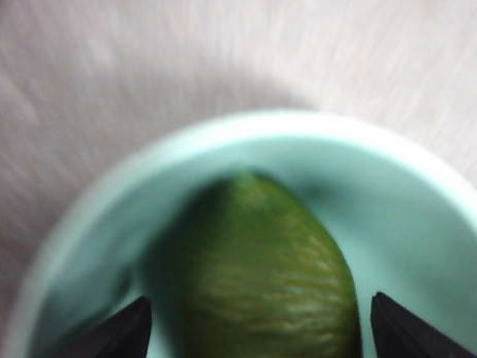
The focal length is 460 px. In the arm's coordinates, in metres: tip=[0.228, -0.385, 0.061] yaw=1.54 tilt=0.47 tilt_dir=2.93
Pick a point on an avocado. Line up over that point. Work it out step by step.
Avocado: pixel (266, 309)
Spot straight below the gripper: (266, 308)
Error right in the picture ~ -0.001 m
Error up in the picture ~ 0.002 m
Picture right, in the arm's axes = (cos(yaw), sin(yaw)) = (cos(1.54), sin(1.54)) = (0.031, 1.000)
Picture up, in the arm's axes = (-sin(yaw), cos(yaw)) = (-1.000, 0.031)
Move = error right * picture right + error up * picture up = -0.001 * (0.031, 1.000) + 0.002 * (-1.000, 0.031) = (-0.002, -0.001) m
New position = tip + move = (0.228, -0.385) + (-0.002, -0.001) = (0.226, -0.386) m
Distance to move = sqrt((-0.002)**2 + (-0.001)**2) = 0.002 m
Lined up already (within 0.02 m)? 0.002 < 0.02, so yes
